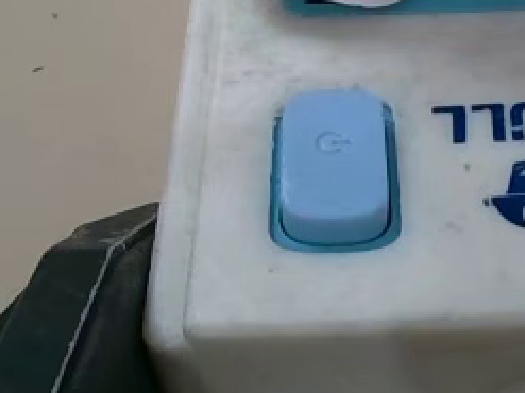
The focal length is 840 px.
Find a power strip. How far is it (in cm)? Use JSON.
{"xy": [438, 236], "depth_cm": 7.9}
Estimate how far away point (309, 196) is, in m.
0.078
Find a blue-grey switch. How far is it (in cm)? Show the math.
Location: (334, 141)
Endpoints: (277, 167), (387, 167)
Size in pixels = 387 - 277 = 110 px
Actual size ~ 1.1 cm
Distance = focal length * actual size / size in pixels = 840 * 1.1 / 110 = 8.4 cm
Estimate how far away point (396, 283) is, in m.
0.075
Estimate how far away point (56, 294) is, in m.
0.072
